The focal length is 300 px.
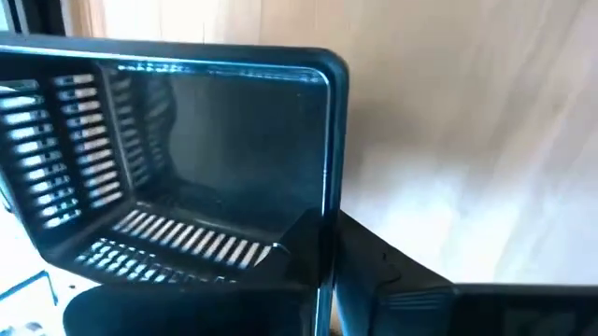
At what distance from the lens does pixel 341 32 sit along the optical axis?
0.407ft

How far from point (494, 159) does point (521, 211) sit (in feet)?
0.08

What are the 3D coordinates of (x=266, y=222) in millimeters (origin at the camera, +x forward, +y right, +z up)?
(163, -19, -28)

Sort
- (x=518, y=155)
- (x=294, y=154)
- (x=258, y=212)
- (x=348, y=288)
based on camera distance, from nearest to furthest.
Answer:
(x=348, y=288) < (x=518, y=155) < (x=294, y=154) < (x=258, y=212)

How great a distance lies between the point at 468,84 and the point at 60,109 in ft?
0.60

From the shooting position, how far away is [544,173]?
11.3 cm

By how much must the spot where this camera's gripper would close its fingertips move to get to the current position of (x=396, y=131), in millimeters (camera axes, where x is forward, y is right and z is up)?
(20, 31, 36)

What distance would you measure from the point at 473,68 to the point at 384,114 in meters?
0.04

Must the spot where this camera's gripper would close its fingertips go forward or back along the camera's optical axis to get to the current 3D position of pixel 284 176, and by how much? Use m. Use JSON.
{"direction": "forward", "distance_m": 0.041}

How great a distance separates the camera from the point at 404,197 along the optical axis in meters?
0.14

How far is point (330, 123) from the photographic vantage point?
7.8 centimetres

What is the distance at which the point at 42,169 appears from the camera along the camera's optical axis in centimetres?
14.3

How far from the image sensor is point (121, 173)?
0.17 meters

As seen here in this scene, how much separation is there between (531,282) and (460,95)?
0.09 metres

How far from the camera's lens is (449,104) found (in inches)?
4.62

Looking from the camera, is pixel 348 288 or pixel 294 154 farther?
pixel 294 154

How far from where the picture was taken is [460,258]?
0.14m

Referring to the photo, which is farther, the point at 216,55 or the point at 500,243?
the point at 500,243

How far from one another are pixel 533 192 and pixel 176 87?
0.17 metres

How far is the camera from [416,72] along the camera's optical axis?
11.8 cm

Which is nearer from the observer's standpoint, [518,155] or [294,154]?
[518,155]

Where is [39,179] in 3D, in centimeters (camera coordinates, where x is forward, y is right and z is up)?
(14.2, -12.5, -0.4)

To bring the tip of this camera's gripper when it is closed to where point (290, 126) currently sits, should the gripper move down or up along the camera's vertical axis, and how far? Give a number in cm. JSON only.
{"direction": "up", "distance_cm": 3.9}

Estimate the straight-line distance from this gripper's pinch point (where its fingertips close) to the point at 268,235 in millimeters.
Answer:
62

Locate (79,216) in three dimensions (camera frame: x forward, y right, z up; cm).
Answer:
(15.8, -11.7, -2.4)

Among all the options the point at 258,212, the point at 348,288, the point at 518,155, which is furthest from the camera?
the point at 258,212
